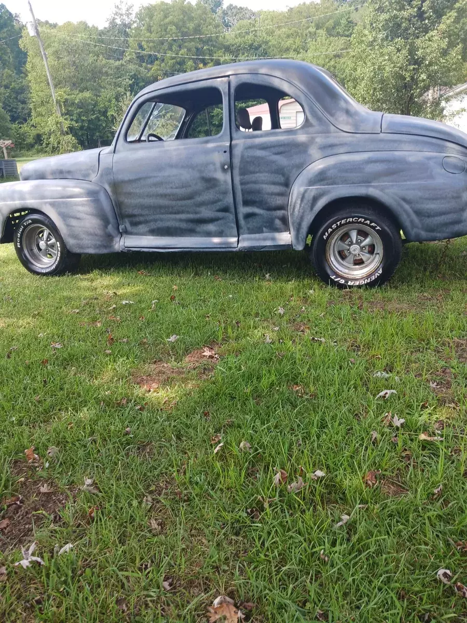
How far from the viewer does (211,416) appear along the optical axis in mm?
2568

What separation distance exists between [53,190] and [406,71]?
27.8m

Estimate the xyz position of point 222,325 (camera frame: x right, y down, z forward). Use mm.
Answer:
(-87, 116, 3664)

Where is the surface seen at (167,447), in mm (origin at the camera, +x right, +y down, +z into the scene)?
(-348, 716, 2367)

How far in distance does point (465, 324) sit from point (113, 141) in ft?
13.7

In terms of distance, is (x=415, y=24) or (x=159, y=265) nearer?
(x=159, y=265)

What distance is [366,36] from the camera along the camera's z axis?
29594 millimetres

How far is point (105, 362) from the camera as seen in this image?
3227mm

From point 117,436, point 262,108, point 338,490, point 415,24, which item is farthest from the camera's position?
point 415,24

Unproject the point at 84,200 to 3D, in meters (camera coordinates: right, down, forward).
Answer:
(-1.69, -1.26, 5.10)

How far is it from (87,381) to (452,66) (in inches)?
1246

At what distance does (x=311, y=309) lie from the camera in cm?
391

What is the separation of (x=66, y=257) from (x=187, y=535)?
4.37 m

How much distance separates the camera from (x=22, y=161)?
40.1 m

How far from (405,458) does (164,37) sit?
304 ft

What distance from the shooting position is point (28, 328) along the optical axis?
13.0 feet

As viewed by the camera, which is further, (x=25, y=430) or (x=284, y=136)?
(x=284, y=136)

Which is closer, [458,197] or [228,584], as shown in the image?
[228,584]

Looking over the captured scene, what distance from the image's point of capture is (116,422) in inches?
100

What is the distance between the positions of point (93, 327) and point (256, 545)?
8.48 ft

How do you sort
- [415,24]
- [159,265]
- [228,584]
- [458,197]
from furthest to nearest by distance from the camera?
[415,24]
[159,265]
[458,197]
[228,584]

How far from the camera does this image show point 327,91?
14.0 ft

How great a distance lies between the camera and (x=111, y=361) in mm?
3254
